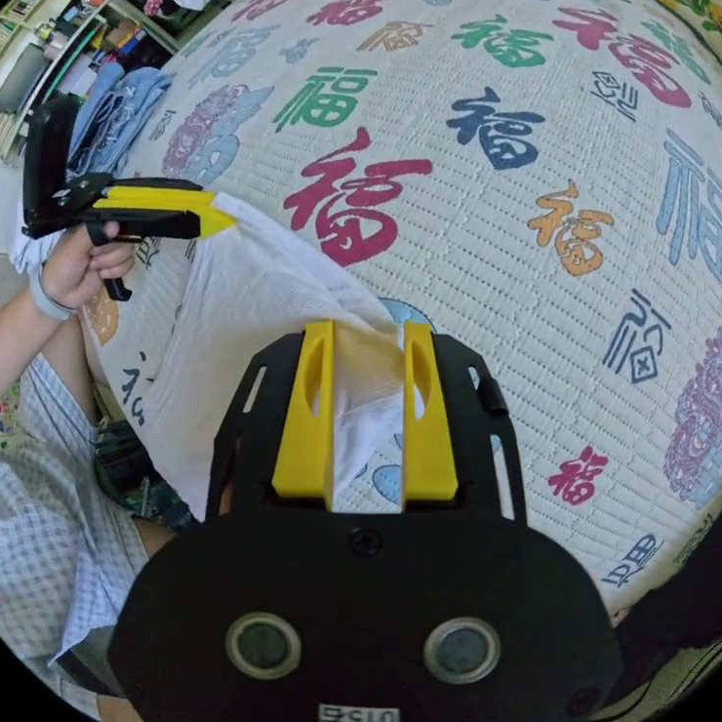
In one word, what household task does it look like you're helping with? Folding
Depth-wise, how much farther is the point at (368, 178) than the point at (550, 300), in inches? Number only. 1.3
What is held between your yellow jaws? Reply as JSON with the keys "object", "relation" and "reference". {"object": "white cloth", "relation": "between", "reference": "yellow gripper jaws"}
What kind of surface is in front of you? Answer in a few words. A bed with a patterned cover
